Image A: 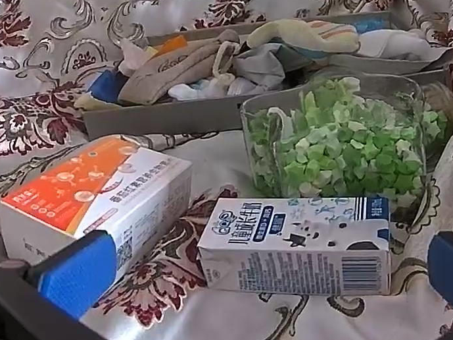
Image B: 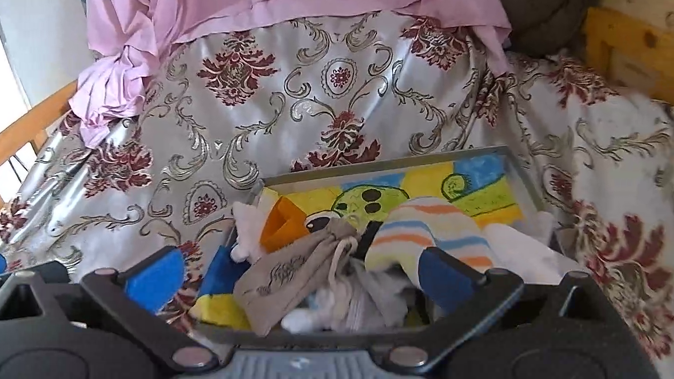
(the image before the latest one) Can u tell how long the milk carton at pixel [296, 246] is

About 11.0 cm

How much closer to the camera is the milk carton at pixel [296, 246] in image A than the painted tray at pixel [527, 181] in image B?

10.9 cm

